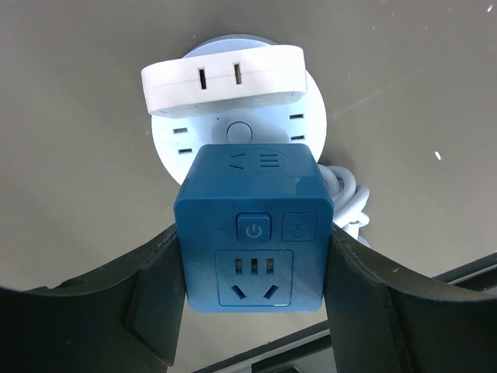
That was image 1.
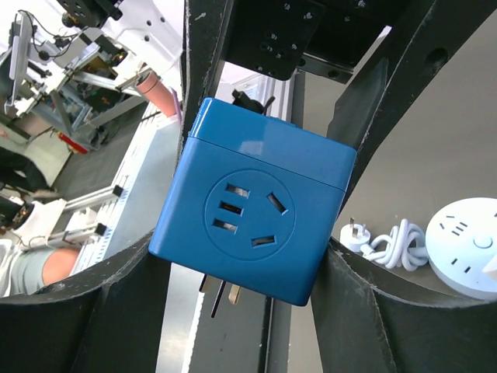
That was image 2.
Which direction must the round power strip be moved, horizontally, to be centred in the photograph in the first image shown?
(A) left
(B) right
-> (B)
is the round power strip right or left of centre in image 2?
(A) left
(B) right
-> (B)
